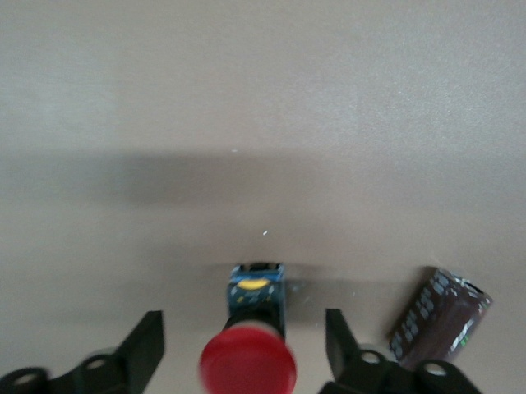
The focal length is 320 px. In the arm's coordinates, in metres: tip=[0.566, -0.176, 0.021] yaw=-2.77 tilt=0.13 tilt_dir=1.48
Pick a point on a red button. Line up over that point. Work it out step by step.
Red button: at (245, 360)
Where the gripper would land: (245, 320)
Gap right in the picture ≈ 0.006 m
Gap up in the picture ≈ 0.012 m, after correcting for the viewing angle (in raw pixels, the point is below the landing spot)
Picture right, in the arm's axes = (cos(yaw), sin(yaw)) = (cos(-2.77), sin(-2.77)) = (-0.932, -0.363)
Picture up, in the arm's axes = (-sin(yaw), cos(yaw)) = (0.363, -0.932)
Move = gap right × picture right + gap up × picture up = 0.006 × (-0.932, -0.363) + 0.012 × (0.363, -0.932) = (-0.001, -0.013) m
Target = tip + move = (0.566, -0.176) + (-0.001, -0.013) = (0.565, -0.189) m
Length of the move = √((-0.001)² + (-0.013)²) = 0.013 m
Already lined up (within 0.02 m)? 0.013 < 0.02, so yes
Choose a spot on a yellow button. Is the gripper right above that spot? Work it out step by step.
Yellow button: at (247, 283)
Where the gripper would land: (245, 320)
Gap right in the picture ≈ 0.002 m
Gap up in the picture ≈ 0.021 m
Picture right, in the arm's axes = (cos(yaw), sin(yaw)) = (cos(-2.77), sin(-2.77)) = (-0.932, -0.363)
Picture up, in the arm's axes = (-sin(yaw), cos(yaw)) = (0.363, -0.932)
Move = gap right × picture right + gap up × picture up = 0.002 × (-0.932, -0.363) + 0.021 × (0.363, -0.932) = (0.006, -0.020) m
Target = tip + move = (0.566, -0.176) + (0.006, -0.020) = (0.572, -0.196) m
Length of the move = √(0.006² + (-0.020)²) = 0.021 m
Lined up (within 0.02 m)? 0.021 ≥ 0.02, so no
